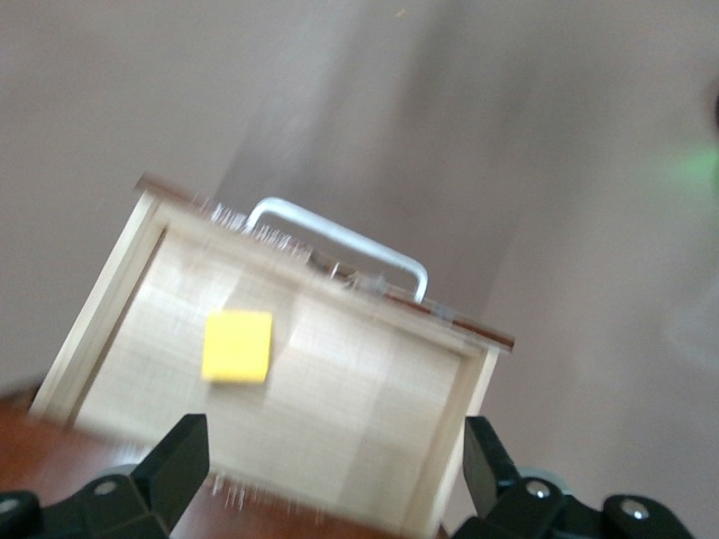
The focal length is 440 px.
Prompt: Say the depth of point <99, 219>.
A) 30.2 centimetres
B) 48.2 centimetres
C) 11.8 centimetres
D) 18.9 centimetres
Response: B) 48.2 centimetres

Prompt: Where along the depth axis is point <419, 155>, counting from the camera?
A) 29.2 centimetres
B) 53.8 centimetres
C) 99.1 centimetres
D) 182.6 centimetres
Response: B) 53.8 centimetres

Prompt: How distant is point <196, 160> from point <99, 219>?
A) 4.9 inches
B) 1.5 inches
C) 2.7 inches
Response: A) 4.9 inches

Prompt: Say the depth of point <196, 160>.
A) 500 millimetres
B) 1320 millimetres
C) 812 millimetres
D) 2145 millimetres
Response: A) 500 millimetres

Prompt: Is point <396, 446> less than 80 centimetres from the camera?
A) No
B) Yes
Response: B) Yes

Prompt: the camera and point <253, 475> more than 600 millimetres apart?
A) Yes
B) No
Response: B) No

